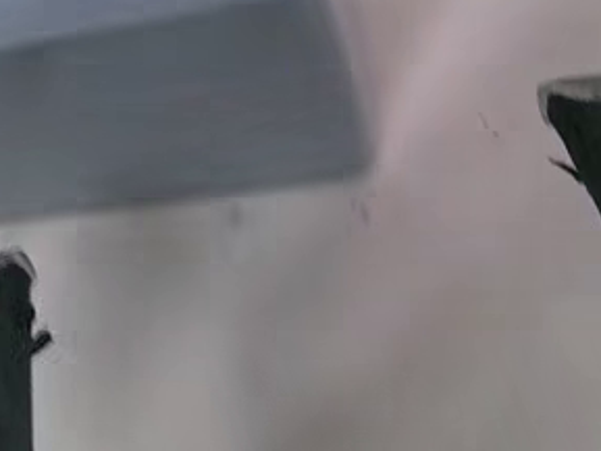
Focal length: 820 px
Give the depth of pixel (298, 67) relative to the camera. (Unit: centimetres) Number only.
10.0
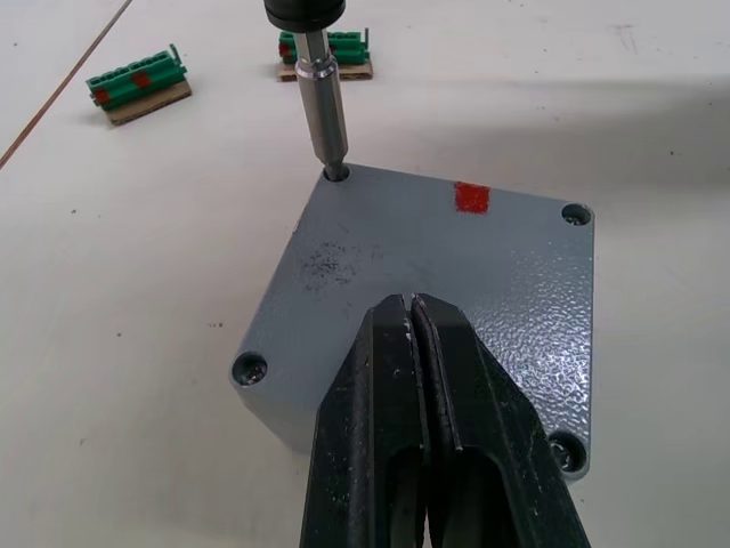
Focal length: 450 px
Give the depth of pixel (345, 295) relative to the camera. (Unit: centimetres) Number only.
10.5
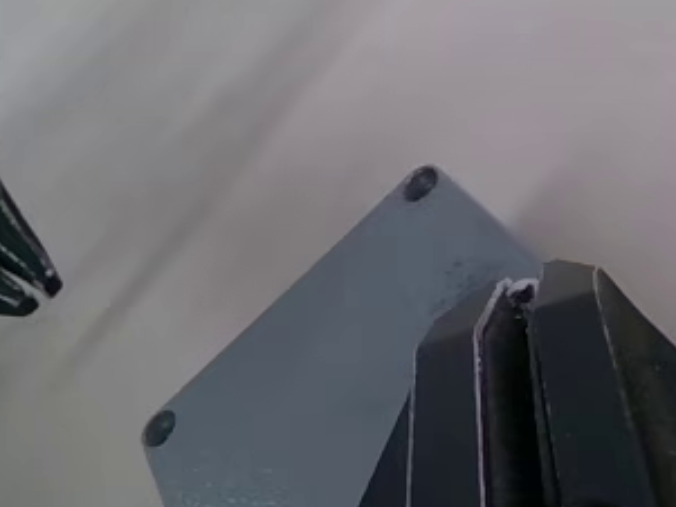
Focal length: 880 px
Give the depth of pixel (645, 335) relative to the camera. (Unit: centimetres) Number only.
7.4
